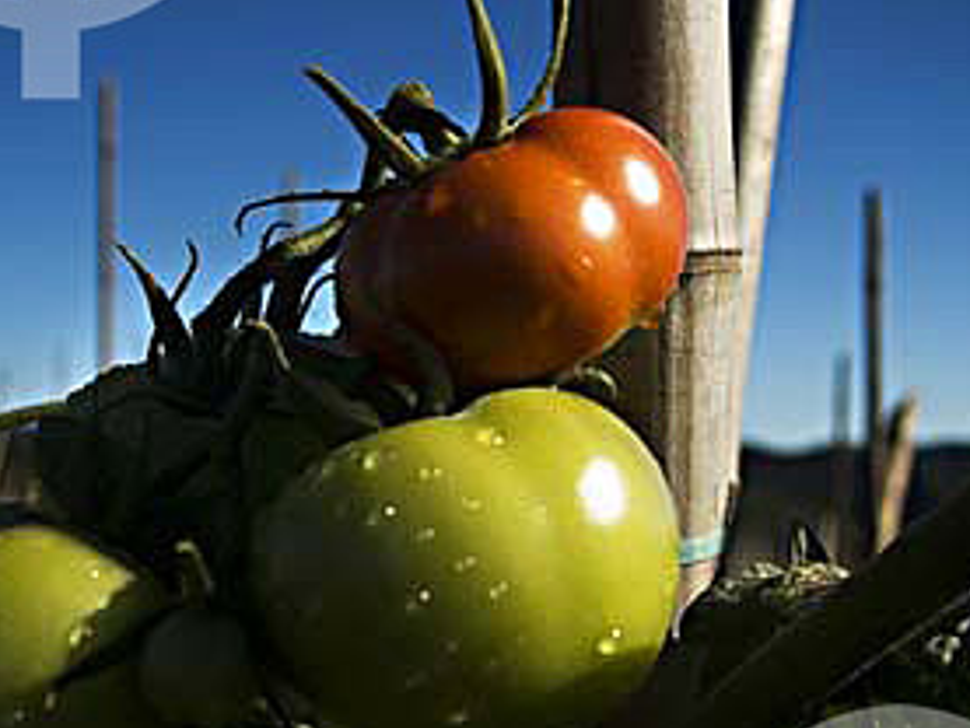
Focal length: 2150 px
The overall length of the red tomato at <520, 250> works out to 6.8 centimeters.
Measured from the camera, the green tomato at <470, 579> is 36.0 centimeters away.
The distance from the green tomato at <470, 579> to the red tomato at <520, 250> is 6.9 centimeters.
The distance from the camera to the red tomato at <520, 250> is 39.6 centimeters.
